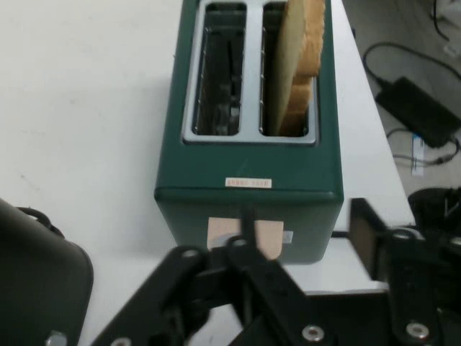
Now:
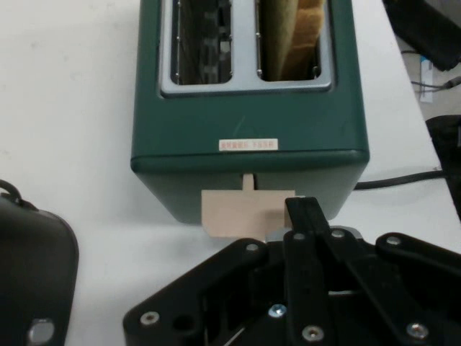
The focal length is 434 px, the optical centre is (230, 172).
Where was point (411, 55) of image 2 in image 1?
[404, 132]
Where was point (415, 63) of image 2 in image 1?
[407, 140]
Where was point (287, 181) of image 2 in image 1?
[278, 216]
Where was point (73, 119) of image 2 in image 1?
[99, 164]
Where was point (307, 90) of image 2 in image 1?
[296, 145]
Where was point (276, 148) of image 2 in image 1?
[270, 186]
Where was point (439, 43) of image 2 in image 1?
[430, 123]
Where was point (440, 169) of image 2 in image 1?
[414, 224]
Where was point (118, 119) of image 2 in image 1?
[138, 166]
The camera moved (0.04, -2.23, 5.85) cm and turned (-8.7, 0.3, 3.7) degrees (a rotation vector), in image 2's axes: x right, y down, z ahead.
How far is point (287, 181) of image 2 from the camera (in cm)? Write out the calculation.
Same point in image 1: (278, 216)
Lens distortion: small
Without the rotation = (278, 216) rotated by (8.7, -0.3, -3.7) degrees = (276, 147)
Disparity in y = 147 - 181 = -34 px
Pixels from centre = 147 - 172 = -25 px
Depth = (focal length * move down - pixels from centre * move ahead) / disparity = (434 * (-2.23) - (-25) * 5.85) / (-34) = (-967.82 - (-146.25)) / (-34) = -821.57 / (-34) = 24.2 cm
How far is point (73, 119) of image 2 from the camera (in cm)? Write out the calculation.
Same point in image 1: (99, 164)
Lens distortion: small
Without the rotation = (99, 164) rotated by (8.7, -0.3, -3.7) degrees = (92, 106)
Disparity in x = 92 - 73 = 19 px
Pixels from centre = 92 - 230 = -138 px
Depth = (focal length * move right - pixels from centre * move ahead) / disparity = (434 * 0.04 - (-138) * 5.85) / 19 = (17.36 - (-807.3)) / 19 = 824.66 / 19 = 43.4 cm
